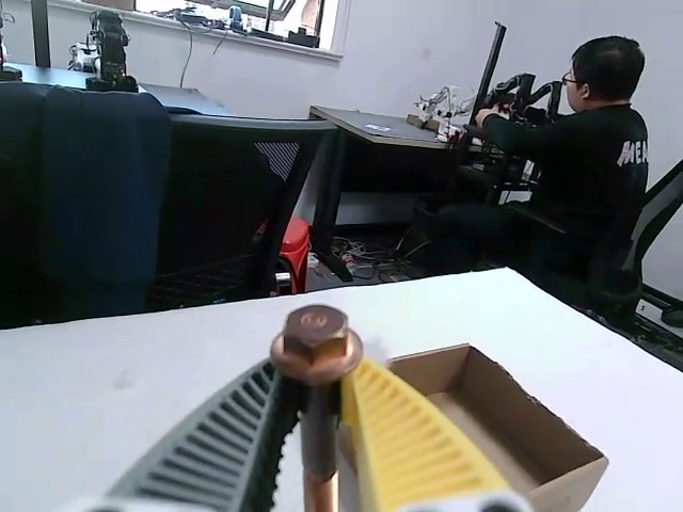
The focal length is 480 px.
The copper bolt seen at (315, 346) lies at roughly 0.11 m from the camera.
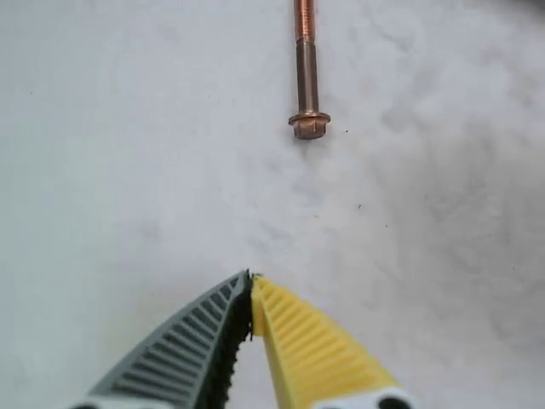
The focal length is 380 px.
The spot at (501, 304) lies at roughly 0.18 m from the camera.
